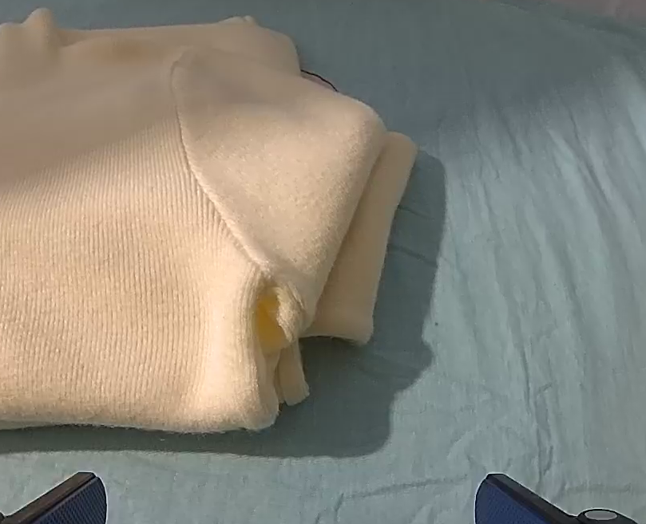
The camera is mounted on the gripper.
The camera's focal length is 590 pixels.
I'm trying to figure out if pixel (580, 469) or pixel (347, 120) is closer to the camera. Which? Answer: pixel (580, 469)
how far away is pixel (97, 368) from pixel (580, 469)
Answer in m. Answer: 0.189 m
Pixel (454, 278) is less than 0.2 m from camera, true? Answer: no
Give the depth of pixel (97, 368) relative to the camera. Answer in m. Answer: 0.196 m
